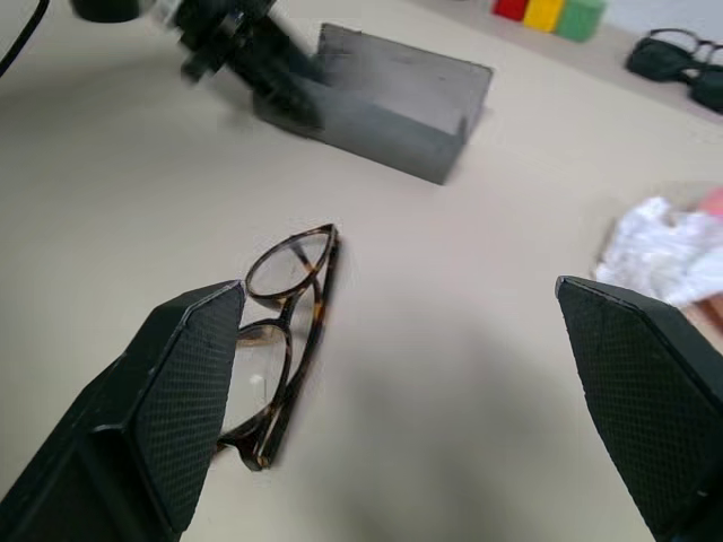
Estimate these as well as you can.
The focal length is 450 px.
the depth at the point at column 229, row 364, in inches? 3.6 inches.
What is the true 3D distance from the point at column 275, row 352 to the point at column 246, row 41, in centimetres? 21.5 centimetres.
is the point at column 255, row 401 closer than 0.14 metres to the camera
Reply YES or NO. NO.
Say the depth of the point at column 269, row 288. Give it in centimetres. 22.9 centimetres.
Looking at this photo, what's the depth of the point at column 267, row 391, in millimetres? 191 millimetres.
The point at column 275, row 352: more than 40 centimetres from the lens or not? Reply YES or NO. NO.
